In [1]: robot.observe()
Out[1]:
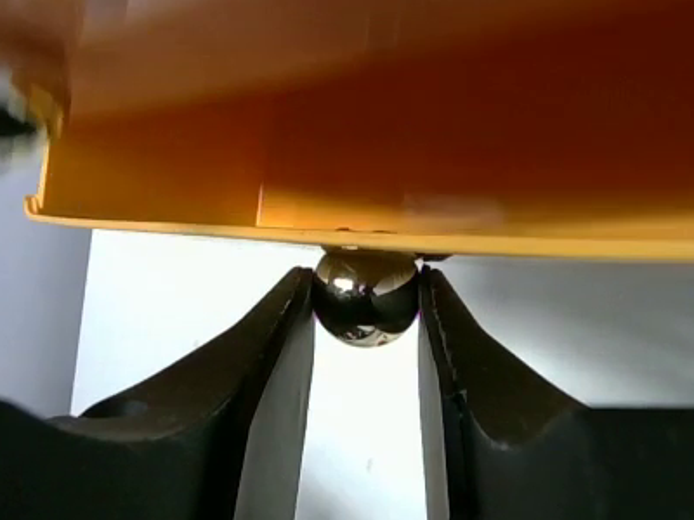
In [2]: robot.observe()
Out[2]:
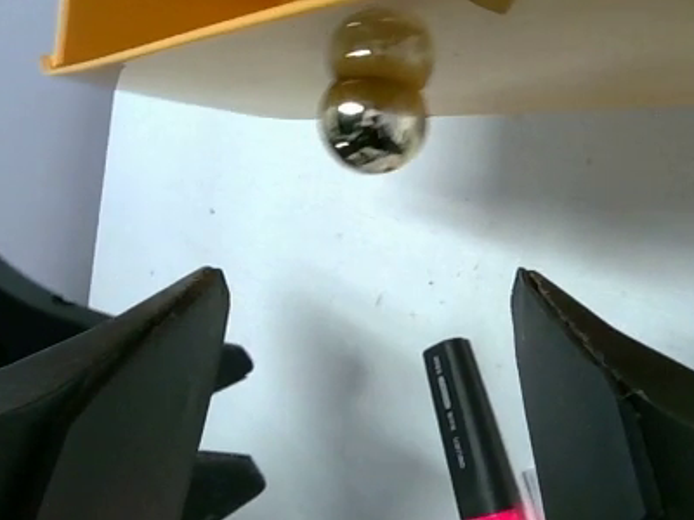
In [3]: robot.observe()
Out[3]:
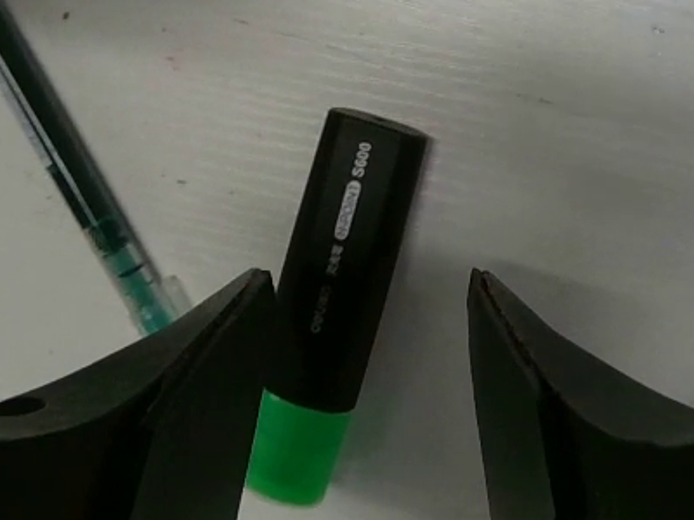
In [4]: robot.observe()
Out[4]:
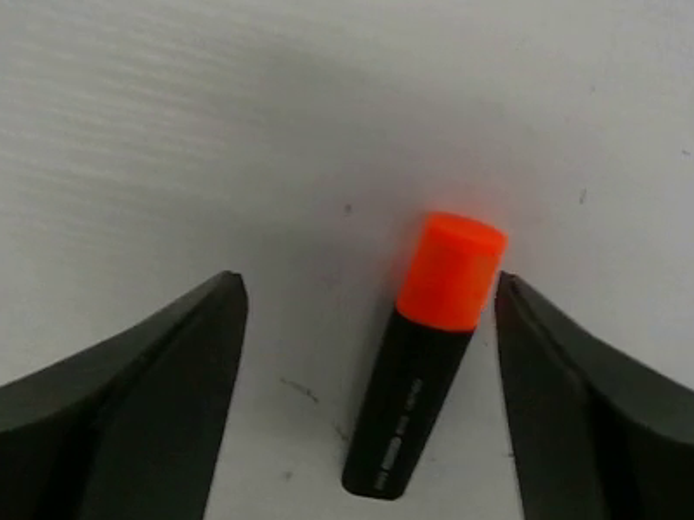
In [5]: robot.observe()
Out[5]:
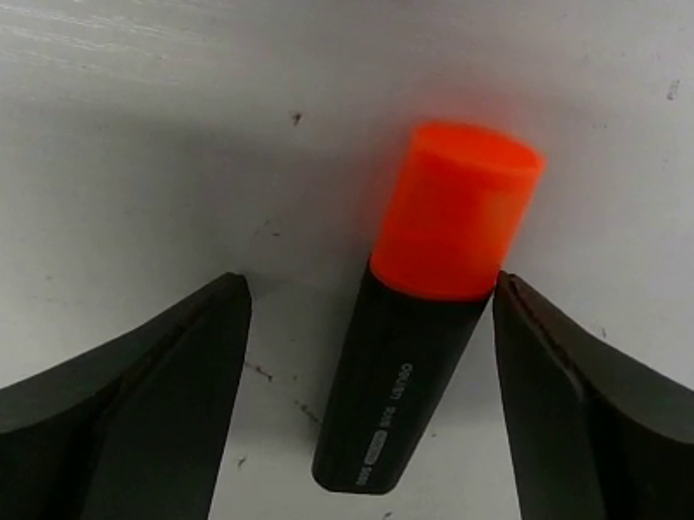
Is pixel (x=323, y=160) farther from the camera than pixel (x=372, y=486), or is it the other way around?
pixel (x=372, y=486)
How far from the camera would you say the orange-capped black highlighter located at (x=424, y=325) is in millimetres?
about 141 mm
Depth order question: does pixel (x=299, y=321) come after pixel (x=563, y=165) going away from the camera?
yes
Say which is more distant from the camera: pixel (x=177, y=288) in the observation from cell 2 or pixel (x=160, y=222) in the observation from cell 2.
pixel (x=160, y=222) in the observation from cell 2
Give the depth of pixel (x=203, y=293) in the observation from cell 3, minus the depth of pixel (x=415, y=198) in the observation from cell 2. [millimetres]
-143 mm
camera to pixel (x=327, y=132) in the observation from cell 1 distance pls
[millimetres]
about 231 mm
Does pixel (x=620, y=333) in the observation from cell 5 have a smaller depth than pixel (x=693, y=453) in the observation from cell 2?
no
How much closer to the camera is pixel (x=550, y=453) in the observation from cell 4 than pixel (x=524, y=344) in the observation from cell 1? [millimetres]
180 mm
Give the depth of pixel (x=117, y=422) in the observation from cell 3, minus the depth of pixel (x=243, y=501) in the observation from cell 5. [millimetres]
-126 mm
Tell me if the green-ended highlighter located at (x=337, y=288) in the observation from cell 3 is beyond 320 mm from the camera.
no
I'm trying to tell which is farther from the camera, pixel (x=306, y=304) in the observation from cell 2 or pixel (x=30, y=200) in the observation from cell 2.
pixel (x=30, y=200) in the observation from cell 2
